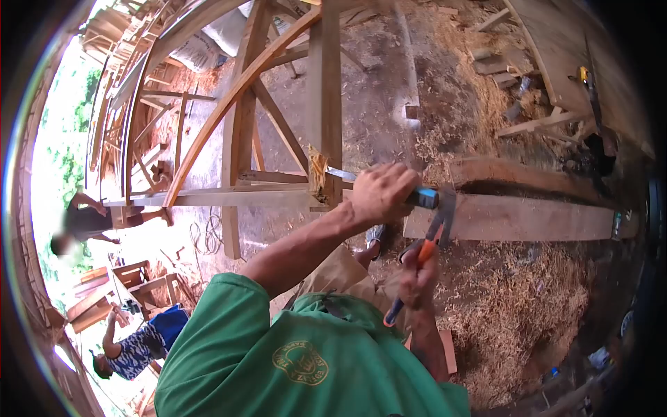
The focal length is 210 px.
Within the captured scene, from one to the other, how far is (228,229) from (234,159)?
0.234 m

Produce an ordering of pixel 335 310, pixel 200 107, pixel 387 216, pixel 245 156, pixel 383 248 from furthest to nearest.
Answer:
pixel 200 107
pixel 383 248
pixel 245 156
pixel 335 310
pixel 387 216

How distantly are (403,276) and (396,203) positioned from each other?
5.30 inches

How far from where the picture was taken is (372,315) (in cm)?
51.3

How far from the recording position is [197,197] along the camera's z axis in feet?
1.641

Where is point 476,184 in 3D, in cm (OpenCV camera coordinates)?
(82.4, -16.6, 104.6)

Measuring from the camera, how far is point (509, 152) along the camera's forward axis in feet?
3.435

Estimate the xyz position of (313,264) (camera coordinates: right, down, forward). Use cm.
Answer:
(-3.7, 8.5, 34.9)

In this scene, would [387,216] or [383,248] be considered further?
[383,248]

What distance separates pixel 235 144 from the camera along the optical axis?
2.073 ft

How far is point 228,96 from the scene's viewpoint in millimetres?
399

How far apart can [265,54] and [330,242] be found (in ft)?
1.424

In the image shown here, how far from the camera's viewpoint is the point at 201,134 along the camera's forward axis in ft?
1.425

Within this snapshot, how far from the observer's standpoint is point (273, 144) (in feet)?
4.954

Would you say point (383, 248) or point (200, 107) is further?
point (200, 107)

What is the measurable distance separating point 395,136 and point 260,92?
2.839 ft

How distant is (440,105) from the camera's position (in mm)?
1119

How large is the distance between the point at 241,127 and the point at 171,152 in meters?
2.144

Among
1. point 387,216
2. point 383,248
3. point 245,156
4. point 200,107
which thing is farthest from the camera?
point 200,107

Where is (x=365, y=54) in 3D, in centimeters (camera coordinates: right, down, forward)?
(21.8, -115.1, 122.7)

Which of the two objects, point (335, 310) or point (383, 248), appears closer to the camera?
point (335, 310)

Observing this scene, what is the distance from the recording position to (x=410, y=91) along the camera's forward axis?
3.838ft

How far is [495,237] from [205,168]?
2287 mm
